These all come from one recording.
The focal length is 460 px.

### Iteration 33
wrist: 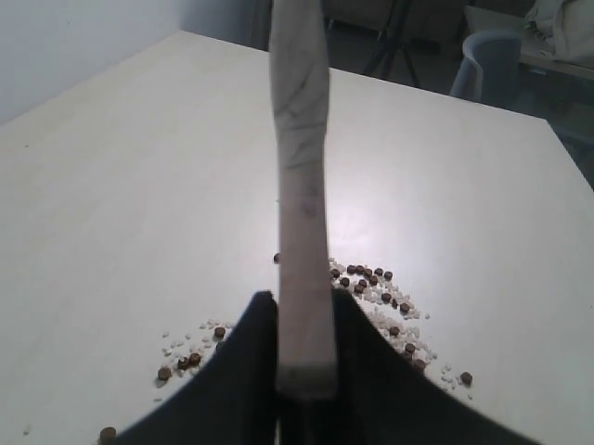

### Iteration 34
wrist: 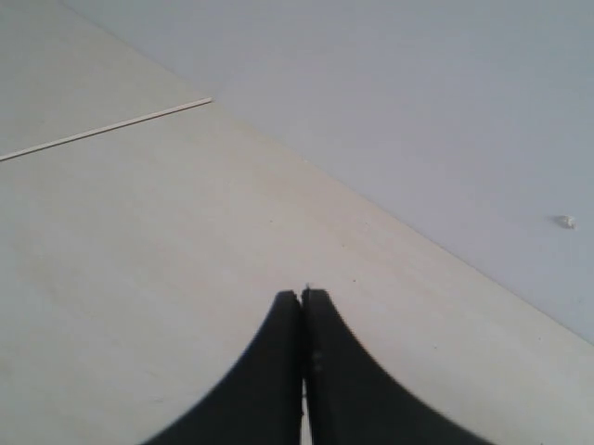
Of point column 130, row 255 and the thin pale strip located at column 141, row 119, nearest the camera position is point column 130, row 255.
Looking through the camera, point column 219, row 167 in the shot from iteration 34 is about 21.9 inches away.
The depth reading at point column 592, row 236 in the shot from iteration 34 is 22.8 inches.
